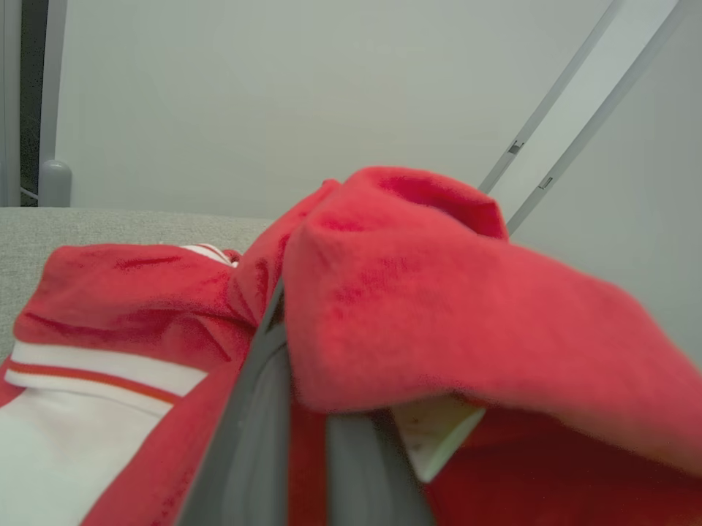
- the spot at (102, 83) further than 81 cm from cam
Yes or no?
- no
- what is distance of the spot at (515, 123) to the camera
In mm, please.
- 1023 mm
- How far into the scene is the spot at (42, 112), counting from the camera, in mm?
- 402 mm
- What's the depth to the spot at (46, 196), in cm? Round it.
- 46 cm
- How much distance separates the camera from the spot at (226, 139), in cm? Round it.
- 57 cm
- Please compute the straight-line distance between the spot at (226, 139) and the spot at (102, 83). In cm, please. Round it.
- 19 cm
